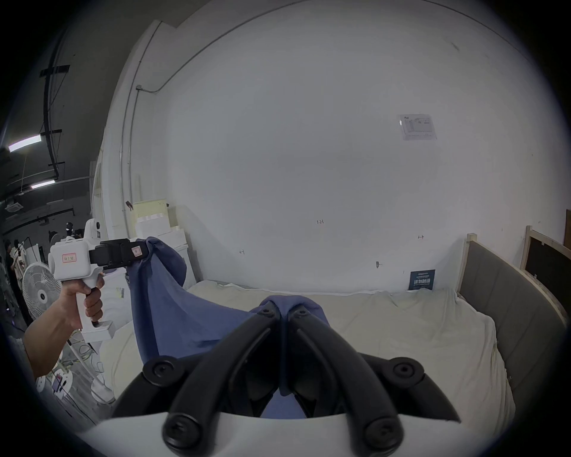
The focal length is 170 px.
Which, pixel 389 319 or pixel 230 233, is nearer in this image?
pixel 389 319

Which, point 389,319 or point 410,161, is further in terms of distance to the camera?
point 410,161

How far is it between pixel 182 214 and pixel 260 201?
0.989 metres

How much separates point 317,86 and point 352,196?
74.9cm

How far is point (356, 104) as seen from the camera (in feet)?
2.487

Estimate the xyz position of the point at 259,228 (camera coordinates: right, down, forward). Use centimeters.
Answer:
(-18.8, 0.1, 118.7)

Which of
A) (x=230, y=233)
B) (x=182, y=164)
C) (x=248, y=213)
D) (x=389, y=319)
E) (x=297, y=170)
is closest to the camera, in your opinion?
(x=389, y=319)

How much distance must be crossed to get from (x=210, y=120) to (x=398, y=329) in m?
1.927

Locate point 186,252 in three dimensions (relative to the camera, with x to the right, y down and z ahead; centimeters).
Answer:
(-94.0, 22.3, 140.5)

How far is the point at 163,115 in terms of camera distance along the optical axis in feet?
4.850

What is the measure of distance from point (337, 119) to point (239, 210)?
35.96 inches

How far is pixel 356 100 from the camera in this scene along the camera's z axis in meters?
0.749

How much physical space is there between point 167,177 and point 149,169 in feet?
1.787

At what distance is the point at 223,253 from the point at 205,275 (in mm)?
448

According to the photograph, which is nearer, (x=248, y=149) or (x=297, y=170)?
(x=297, y=170)

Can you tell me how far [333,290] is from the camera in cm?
104.8

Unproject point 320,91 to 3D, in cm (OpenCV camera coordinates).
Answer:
(21.8, -86.0, 81.5)

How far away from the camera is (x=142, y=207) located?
1175 mm

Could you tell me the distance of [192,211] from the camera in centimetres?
146.6

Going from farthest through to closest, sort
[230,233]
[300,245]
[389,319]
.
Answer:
[230,233] → [300,245] → [389,319]

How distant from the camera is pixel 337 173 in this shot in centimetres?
90.1

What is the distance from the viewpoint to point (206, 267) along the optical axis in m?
1.547

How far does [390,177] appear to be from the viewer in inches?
30.85
